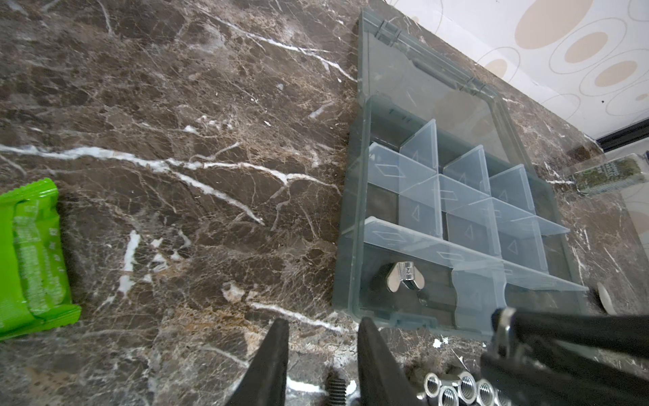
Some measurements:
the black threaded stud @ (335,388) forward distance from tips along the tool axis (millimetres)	33
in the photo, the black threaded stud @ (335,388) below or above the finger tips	below
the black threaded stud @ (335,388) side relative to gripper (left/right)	right
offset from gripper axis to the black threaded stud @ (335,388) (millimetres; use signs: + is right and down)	11, 105
